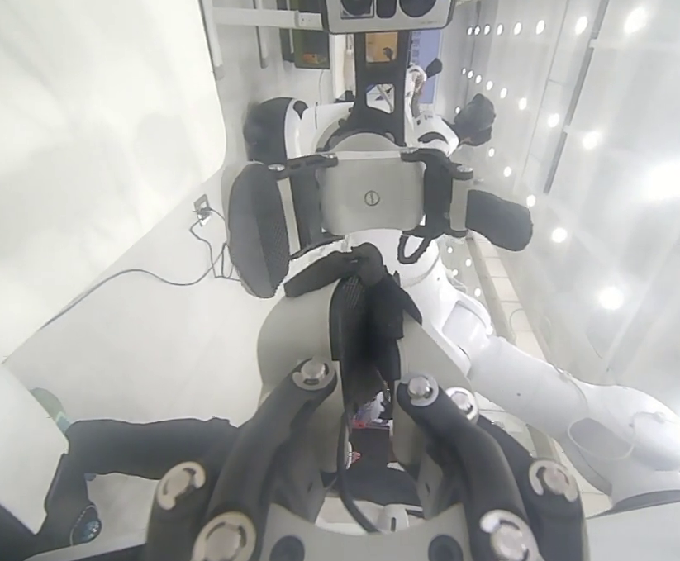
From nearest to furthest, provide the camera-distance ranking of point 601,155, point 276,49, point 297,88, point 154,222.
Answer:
point 154,222 → point 276,49 → point 297,88 → point 601,155

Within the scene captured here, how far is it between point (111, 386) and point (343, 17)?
4.616 ft

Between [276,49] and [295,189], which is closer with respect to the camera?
[295,189]

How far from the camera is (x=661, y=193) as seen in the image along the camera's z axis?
3.97 m

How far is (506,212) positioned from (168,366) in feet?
5.44

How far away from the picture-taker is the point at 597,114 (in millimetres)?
4809

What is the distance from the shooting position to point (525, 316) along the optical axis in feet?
18.44

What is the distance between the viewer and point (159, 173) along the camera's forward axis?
15.19 inches

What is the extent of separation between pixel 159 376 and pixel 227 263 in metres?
0.71

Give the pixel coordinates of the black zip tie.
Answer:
(363, 323)

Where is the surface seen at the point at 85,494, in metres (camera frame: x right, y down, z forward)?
(-0.460, 0.395, 0.714)

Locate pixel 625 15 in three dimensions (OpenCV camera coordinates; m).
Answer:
(3.603, -3.311, 4.392)

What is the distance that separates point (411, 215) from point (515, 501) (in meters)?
0.16

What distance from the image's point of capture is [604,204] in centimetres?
469.7

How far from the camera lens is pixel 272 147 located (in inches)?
87.38

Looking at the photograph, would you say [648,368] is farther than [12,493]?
Yes

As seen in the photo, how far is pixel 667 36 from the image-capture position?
3901 millimetres

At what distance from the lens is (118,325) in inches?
51.25
